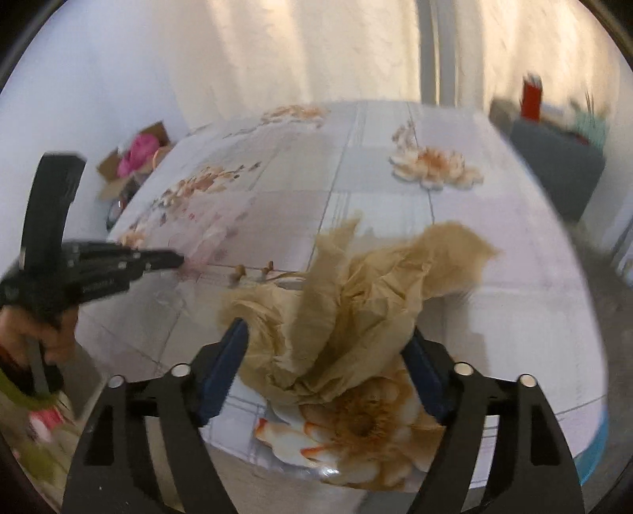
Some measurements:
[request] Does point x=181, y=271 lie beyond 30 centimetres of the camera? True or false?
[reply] false
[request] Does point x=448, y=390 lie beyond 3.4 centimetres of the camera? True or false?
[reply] true
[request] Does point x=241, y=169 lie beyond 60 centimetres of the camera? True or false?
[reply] false
